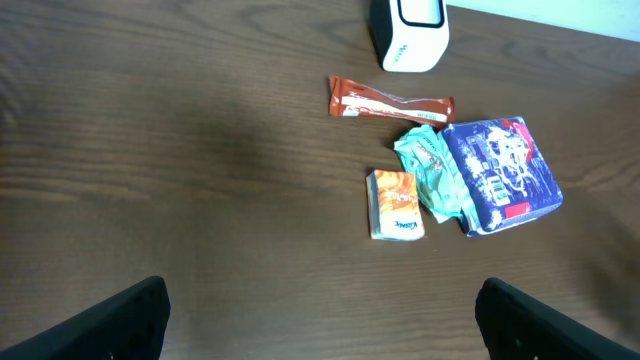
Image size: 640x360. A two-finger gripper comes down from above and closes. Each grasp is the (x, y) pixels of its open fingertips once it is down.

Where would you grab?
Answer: [[363, 171], [386, 248]]

